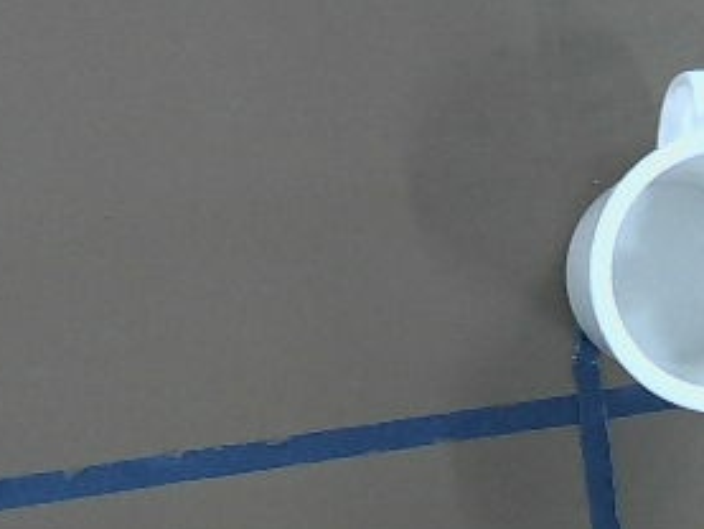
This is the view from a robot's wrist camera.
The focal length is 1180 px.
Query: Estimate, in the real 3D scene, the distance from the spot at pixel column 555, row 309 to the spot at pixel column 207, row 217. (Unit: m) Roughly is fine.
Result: It's about 0.12 m.
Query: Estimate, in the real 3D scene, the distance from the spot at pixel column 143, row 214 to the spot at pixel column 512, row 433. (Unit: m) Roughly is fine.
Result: It's about 0.14 m.
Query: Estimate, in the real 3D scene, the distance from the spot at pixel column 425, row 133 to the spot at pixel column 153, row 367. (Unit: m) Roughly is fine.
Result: It's about 0.11 m.
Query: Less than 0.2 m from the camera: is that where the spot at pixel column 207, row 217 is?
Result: No.
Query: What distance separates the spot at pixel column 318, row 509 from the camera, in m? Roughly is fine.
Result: Its depth is about 0.38 m.
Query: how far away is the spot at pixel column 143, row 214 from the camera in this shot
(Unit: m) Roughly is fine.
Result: It's roughly 0.38 m from the lens.
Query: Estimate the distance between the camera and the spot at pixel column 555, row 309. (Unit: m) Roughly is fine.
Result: Close to 0.38 m.
